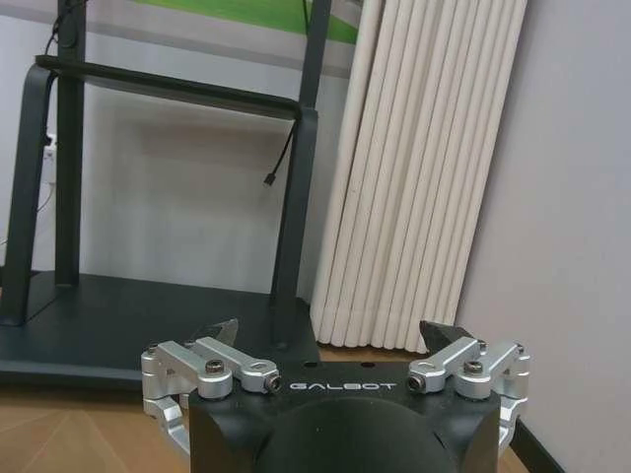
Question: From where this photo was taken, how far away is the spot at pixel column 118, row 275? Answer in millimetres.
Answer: 1069 millimetres from the camera.

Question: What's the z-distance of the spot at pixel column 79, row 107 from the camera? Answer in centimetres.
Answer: It's 85.0 centimetres away.

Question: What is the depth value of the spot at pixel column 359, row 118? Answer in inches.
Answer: 35.2 inches, roughly.

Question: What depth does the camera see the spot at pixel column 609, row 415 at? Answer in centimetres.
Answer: Looks like 59.9 centimetres.

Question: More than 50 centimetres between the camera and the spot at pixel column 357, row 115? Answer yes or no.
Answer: Yes

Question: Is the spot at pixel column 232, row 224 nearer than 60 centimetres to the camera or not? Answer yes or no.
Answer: No

